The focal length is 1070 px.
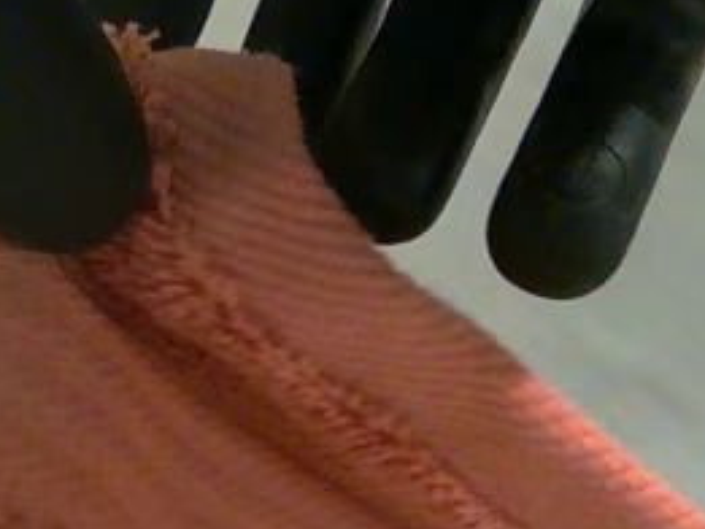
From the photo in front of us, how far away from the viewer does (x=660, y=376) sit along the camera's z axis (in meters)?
0.578

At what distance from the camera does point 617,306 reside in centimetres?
59.3

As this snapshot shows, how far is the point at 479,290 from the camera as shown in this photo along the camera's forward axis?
2.047ft

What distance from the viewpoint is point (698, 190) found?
23.05 inches

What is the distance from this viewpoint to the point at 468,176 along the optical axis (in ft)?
2.087

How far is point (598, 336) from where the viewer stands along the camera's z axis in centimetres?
59.4

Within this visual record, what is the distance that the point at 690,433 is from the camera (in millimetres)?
568
